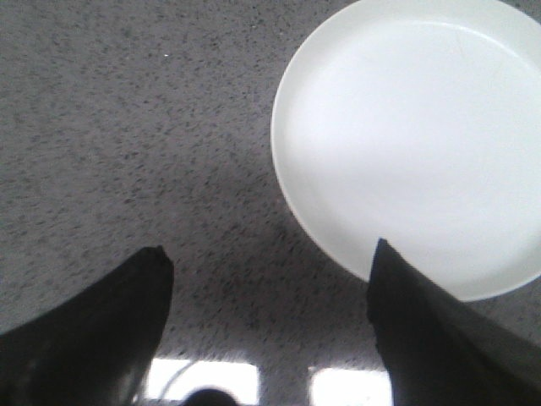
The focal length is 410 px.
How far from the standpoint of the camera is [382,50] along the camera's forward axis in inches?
10.77

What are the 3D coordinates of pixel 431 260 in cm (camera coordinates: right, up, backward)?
(9.1, -4.3, -23.7)

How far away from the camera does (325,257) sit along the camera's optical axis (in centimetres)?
24.0

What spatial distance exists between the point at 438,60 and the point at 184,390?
0.819 feet

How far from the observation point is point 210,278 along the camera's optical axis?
24.0cm

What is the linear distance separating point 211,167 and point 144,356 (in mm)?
169

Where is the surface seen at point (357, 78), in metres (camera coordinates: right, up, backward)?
(0.056, 0.069, -0.269)

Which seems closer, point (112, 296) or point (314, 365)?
point (112, 296)

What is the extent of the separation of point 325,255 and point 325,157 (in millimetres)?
59

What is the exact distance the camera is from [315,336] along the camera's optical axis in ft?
0.75

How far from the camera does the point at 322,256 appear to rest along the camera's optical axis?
9.47 inches

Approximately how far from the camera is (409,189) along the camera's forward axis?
248 millimetres

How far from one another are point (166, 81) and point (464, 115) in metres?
0.19

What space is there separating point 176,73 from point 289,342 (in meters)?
0.18

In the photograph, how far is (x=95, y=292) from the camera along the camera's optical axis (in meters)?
0.09

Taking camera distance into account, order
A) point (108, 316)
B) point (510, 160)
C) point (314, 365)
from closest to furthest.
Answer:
point (108, 316), point (314, 365), point (510, 160)

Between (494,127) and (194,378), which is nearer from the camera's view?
(194,378)

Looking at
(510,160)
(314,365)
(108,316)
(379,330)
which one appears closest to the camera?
(108,316)

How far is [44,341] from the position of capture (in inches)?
2.69

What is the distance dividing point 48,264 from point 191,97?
0.13 meters

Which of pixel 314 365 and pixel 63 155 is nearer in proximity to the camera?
pixel 314 365

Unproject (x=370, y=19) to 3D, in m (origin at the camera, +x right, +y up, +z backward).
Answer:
(0.065, 0.107, -0.271)

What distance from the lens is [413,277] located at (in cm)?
9.5
